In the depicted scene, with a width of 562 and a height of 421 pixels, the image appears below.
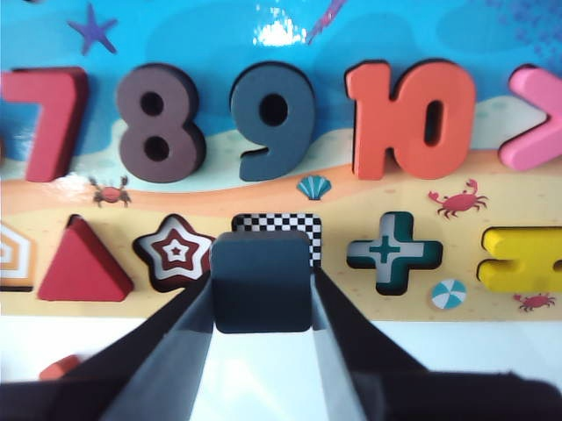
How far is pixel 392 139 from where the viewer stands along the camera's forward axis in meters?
0.130

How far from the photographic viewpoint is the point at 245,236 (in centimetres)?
13.1

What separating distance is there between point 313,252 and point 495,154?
72 millimetres

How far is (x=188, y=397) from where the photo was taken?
0.110 metres

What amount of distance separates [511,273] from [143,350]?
0.413 ft

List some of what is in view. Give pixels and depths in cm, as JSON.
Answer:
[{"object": "cube", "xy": [262, 281], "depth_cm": 12.8}]

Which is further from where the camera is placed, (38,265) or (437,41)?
(38,265)

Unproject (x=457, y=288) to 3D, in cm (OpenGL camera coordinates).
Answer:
(6.6, -3.0, -15.5)

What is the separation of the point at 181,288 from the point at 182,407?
0.061 meters

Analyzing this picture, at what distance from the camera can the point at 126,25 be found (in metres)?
0.131

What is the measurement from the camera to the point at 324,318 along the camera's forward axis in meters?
0.104

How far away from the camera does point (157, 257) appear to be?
16.1cm

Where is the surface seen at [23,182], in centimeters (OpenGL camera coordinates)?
(-9.9, 1.0, -15.0)

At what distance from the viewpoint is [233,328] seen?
0.131 metres

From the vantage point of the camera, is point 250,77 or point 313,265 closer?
point 250,77

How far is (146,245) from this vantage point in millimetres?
159

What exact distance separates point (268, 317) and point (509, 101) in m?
0.106

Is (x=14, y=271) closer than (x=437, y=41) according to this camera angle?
No
